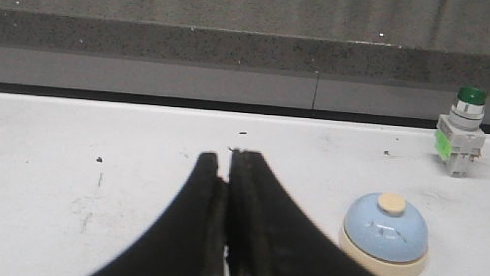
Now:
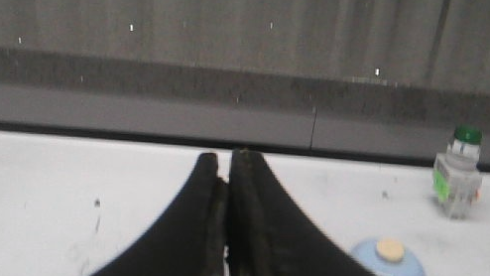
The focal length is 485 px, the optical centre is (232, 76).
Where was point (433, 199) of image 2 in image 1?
[436, 156]
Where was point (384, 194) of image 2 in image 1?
[385, 152]
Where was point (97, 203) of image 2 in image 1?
[99, 160]
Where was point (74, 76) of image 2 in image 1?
[74, 38]
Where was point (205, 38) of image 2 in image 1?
[206, 0]
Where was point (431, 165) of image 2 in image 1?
[434, 124]
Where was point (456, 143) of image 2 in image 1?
[460, 104]
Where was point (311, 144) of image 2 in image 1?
[313, 104]
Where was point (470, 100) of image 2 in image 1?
[475, 61]
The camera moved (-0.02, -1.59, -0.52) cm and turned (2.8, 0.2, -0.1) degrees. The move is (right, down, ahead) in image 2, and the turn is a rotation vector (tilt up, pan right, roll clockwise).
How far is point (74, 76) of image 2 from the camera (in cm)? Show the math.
Same point in image 1: (74, 38)
Lens distortion: small
Corrected for the turn = (74, 38) rotated by (-2.8, -0.2, 0.1) degrees = (73, 61)
Disparity in y = 61 − 76 = -15 px
Pixels from centre = 61 − 76 = -15 px
Depth = (focal length × move down − pixels from centre × move ahead) / disparity = (485 × (-1.59) − (-15) × (-0.52)) / (-15) = (-771.15 − 7.8) / (-15) = -778.95 / (-15) = 51.9 cm
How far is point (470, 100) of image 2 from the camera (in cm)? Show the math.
Same point in image 1: (475, 61)
Lens distortion: small
Corrected for the turn = (475, 61) rotated by (-2.8, -0.2, 0.1) degrees = (473, 85)
Disparity in y = 85 − 100 = -15 px
Pixels from centre = 85 − 76 = 9 px
Depth = (focal length × move down − pixels from centre × move ahead) / disparity = (485 × (-1.59) − 9 × (-0.52)) / (-15) = (-771.15 − (-4.68)) / (-15) = -766.47 / (-15) = 51.1 cm
